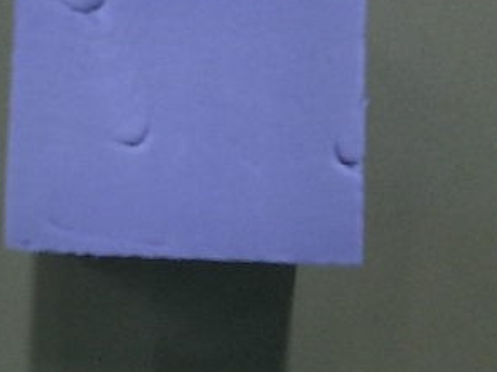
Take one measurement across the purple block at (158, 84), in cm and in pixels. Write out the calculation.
Physical size: about 5.9 cm
Opposite edges: (14, 78), (362, 93)
Size in pixels = sqrt((362 - 14)^2 + (93 - 78)^2) = 348 px
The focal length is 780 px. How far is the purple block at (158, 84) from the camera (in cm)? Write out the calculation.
Depth = focal length * physical size / size in pixels = 780 * 5.9 / 348 = 13.2 cm
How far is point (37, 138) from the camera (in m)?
0.132
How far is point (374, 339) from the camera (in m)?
0.190
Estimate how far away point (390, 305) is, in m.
0.190
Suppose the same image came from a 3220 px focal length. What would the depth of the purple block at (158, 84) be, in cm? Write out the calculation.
Depth = focal length * physical size / size in pixels = 3220 * 5.9 / 348 = 54.6 cm
